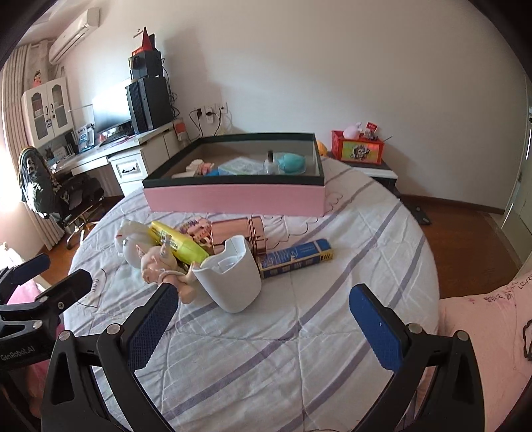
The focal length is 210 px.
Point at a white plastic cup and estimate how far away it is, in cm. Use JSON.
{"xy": [229, 276], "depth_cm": 15.6}
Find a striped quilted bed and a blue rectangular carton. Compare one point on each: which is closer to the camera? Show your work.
Striped quilted bed: at (299, 332), depth ≈ 15.1 cm
Blue rectangular carton: at (296, 258), depth ≈ 20.2 cm
Depths: 15.1 < 20.2
Closer: striped quilted bed
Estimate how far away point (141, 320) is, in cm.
7.0
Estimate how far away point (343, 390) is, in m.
0.105
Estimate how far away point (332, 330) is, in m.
0.148
